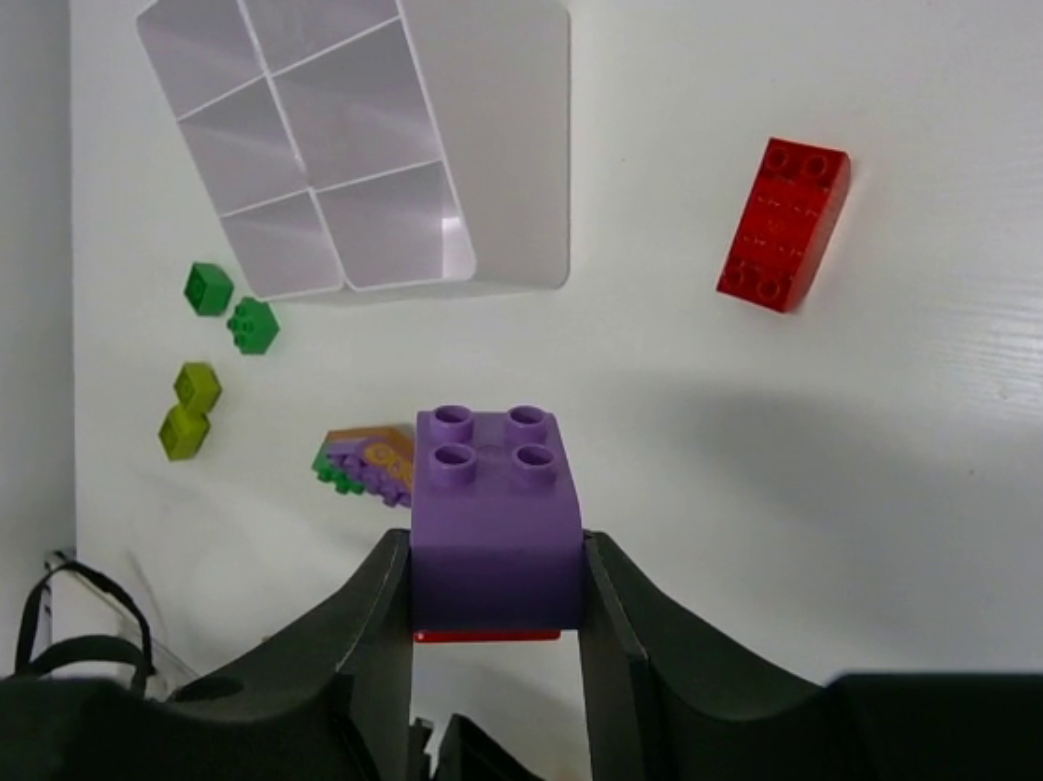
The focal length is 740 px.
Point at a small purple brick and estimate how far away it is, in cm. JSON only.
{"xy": [498, 529], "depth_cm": 13.4}
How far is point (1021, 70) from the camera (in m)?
0.249
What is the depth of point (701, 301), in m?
0.332
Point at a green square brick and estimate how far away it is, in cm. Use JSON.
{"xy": [208, 286], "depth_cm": 57.6}
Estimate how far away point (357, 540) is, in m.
0.508
